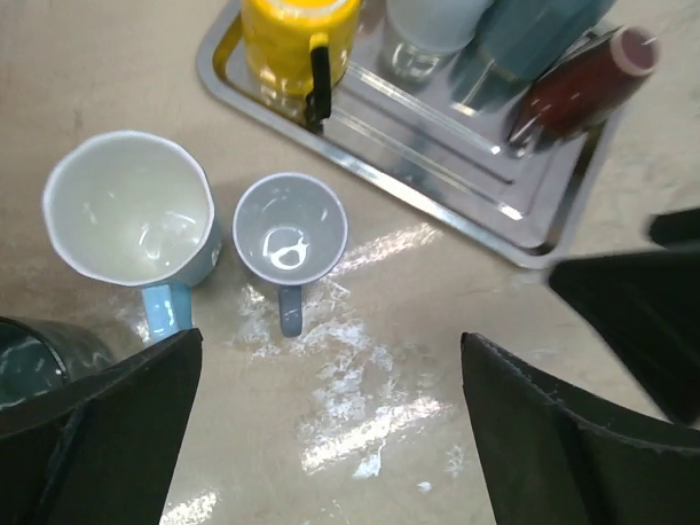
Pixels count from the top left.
Depth-wise, the spot at [687, 118] exceeds the light blue mug at [130, 208] by 0.159 m.
Relative to the camera, the spot at [150, 490] sits at a depth of 0.110 m.
distance from the table at [382, 425] to the light blue mug at [130, 208] is roughly 0.238 m
Measured in 3D, the distance from the tray at [370, 173] to the spot at [151, 213] is 0.169 m.
